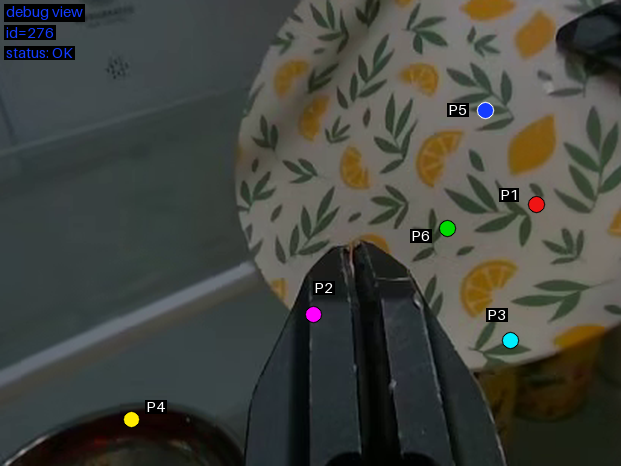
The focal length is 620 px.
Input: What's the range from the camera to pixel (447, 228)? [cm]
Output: 20.6cm
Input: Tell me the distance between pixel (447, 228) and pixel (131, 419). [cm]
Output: 25.6cm
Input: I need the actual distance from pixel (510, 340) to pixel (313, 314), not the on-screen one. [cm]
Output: 10.7cm
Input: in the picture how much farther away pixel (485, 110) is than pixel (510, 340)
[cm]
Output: 3.9cm
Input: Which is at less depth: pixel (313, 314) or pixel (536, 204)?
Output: pixel (313, 314)
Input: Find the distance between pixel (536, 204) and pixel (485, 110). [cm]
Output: 4.1cm
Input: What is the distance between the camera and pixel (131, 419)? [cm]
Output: 37.5cm
